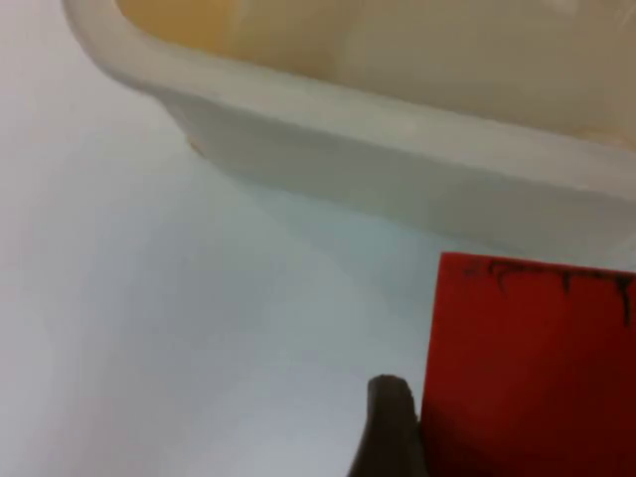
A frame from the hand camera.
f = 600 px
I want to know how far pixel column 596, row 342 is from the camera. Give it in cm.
11.0
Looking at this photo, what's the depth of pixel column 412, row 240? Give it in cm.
37.0
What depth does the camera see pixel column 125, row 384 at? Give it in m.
0.360
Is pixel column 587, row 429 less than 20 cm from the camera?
yes
